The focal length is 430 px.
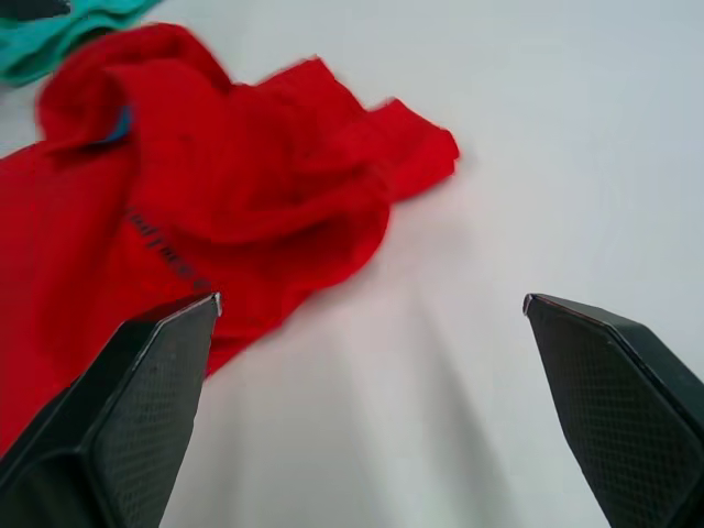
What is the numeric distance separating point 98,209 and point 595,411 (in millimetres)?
217

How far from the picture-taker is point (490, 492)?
5.35 inches

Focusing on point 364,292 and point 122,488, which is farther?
point 364,292

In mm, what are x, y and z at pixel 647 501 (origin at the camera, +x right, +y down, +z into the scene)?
(44, 36, 63)

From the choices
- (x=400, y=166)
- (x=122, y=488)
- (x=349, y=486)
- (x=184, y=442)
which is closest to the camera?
(x=122, y=488)

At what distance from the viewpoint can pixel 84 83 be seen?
207mm

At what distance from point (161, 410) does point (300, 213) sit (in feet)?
0.33

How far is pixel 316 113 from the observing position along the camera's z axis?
0.23 metres

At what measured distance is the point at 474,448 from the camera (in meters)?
0.14

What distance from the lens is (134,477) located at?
62 millimetres

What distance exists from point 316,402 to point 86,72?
0.621ft

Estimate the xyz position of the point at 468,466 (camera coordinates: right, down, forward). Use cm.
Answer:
(3.8, 6.9, 14.2)

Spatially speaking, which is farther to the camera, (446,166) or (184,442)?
(446,166)

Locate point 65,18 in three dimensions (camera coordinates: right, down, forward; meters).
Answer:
(-0.223, -0.188, 0.329)

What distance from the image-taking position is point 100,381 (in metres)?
0.06

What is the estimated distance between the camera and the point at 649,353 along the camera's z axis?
66 millimetres

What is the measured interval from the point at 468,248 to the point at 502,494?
0.10m

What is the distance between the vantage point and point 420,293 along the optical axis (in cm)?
18.4

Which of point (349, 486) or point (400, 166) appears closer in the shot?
point (349, 486)

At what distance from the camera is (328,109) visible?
23.9 cm

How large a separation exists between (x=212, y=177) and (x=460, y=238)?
0.367 ft

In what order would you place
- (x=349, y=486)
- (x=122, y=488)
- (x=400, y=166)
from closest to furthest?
1. (x=122, y=488)
2. (x=349, y=486)
3. (x=400, y=166)

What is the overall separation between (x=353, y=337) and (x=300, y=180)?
75 millimetres
